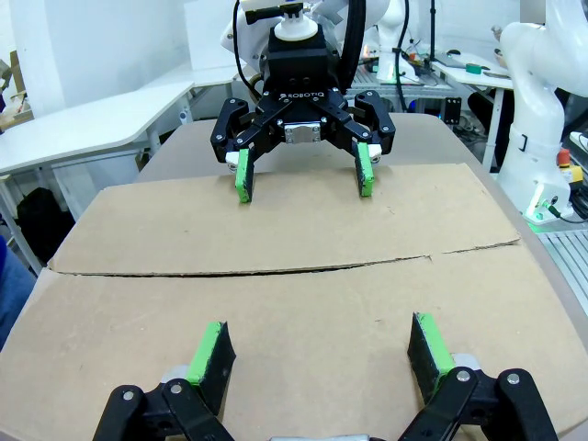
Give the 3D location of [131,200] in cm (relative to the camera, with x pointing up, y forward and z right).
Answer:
(2.2, 27.1, -14.3)

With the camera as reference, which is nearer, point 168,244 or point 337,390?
point 337,390

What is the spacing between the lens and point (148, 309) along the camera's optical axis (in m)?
0.171

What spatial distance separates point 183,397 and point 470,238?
197 millimetres

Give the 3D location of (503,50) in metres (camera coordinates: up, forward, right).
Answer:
(0.361, 0.523, 0.430)

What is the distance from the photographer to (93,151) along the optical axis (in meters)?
0.732

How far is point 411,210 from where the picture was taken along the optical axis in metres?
0.232

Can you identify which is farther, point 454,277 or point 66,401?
point 454,277

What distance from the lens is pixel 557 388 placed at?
106 mm

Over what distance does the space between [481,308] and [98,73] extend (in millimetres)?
2074

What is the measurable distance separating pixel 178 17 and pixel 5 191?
6.267ft

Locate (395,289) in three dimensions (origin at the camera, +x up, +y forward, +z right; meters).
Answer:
(-0.034, 0.171, 0.054)

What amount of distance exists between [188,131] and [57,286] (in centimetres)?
55.2

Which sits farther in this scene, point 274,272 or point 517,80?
point 517,80

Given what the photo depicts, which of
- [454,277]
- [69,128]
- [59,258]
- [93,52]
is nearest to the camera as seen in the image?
[454,277]

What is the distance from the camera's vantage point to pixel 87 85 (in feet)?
4.887

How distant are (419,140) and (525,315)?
1.618ft

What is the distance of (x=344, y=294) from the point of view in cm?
17.2

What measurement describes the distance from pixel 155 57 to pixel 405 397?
8.507ft

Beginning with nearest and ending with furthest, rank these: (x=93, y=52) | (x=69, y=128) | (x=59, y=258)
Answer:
(x=59, y=258) → (x=69, y=128) → (x=93, y=52)

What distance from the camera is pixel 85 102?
4.923 ft

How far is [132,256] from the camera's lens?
214mm

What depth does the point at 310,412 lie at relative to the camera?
12.1 cm
